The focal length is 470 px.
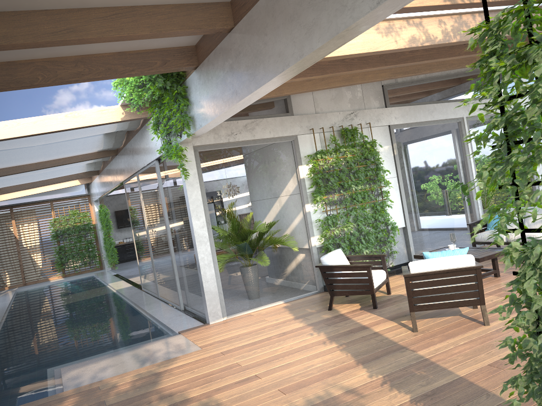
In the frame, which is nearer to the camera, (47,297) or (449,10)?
(449,10)

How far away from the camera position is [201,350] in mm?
5707

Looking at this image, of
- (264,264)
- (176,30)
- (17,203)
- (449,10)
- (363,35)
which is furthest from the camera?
(17,203)

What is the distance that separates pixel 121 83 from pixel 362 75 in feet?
12.7

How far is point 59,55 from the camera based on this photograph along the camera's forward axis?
4970mm

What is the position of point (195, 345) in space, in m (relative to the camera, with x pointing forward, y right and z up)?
(6.00, -0.96, -1.82)

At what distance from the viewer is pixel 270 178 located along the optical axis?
7580mm

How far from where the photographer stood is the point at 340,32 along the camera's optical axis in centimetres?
315

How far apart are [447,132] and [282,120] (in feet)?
12.3

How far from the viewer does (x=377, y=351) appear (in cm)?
468

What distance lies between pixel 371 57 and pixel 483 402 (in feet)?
16.3

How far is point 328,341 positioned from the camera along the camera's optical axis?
523 cm

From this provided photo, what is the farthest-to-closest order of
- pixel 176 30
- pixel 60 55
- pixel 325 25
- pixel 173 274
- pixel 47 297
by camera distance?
pixel 47 297, pixel 173 274, pixel 60 55, pixel 176 30, pixel 325 25

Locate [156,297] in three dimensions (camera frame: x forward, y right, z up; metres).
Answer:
(10.19, -2.49, -2.05)

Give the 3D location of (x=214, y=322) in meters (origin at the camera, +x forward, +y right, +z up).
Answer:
(6.96, -0.84, -1.77)

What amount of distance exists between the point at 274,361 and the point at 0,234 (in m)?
16.7

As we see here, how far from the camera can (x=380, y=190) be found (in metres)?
8.36

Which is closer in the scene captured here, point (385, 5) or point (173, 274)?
point (385, 5)

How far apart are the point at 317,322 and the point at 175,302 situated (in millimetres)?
3518

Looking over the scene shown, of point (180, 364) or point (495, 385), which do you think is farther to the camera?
point (180, 364)

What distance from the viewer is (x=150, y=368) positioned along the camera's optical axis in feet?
17.6

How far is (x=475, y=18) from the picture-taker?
6593mm

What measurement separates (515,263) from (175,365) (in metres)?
4.11
